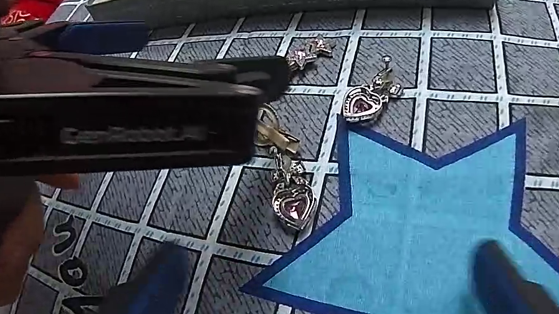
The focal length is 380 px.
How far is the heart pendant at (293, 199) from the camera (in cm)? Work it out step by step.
Physical size ≈ 1.9 cm
Edge pixels: (284, 224), (301, 182)
Size in pixels = √((301 − 284)² + (224 − 182)²) = 45 px
Depth = focal length × physical size / size in pixels = 380 × 1.9 / 45 = 16.0 cm
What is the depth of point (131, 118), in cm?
8.1
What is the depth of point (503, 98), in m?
0.166
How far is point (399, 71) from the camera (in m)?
0.186
